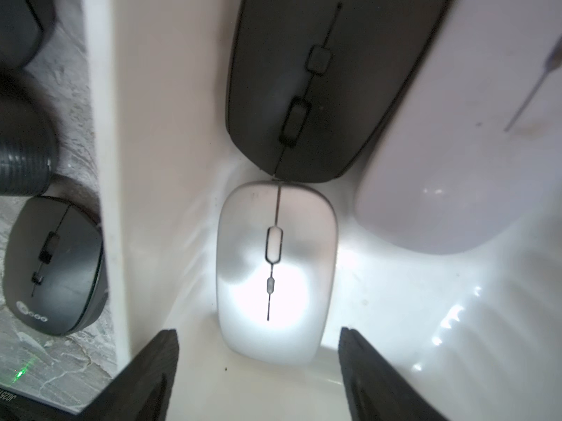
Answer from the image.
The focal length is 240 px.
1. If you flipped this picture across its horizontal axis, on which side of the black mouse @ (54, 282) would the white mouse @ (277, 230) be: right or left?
right
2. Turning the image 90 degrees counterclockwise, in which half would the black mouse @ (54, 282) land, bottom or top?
bottom
